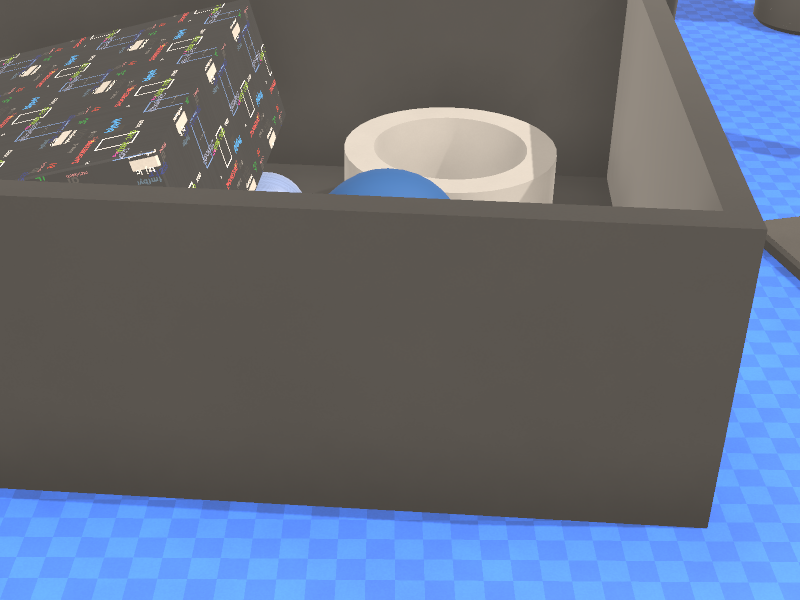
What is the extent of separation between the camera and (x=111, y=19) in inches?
24.85

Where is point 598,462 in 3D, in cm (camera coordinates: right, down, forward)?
(6.9, 5.6, 40.1)

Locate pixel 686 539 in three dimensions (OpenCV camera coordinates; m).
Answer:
(0.101, 0.084, 0.408)

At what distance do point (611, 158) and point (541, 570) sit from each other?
30.9 cm

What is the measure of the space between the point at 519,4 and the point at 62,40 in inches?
9.88

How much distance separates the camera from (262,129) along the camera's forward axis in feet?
1.881

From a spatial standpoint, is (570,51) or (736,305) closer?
(736,305)

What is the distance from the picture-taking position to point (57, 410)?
1.331ft

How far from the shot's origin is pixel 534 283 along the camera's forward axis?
36.7 cm

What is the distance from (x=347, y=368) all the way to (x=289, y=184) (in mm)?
194

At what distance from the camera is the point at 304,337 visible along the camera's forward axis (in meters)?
0.383

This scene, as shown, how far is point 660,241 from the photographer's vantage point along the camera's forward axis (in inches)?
14.02

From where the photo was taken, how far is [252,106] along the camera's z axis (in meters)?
0.564

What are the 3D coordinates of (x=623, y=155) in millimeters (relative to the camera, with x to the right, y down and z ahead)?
(115, -74, 595)

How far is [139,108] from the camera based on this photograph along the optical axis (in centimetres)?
47.6

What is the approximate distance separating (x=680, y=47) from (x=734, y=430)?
164mm

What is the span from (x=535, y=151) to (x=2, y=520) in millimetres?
302

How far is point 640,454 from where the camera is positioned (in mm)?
398

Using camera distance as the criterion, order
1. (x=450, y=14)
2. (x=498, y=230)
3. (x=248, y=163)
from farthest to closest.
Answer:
(x=450, y=14), (x=248, y=163), (x=498, y=230)

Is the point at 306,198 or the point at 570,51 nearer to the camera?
the point at 306,198

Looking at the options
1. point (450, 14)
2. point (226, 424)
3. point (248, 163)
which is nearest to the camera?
point (226, 424)

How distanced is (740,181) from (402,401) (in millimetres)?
134
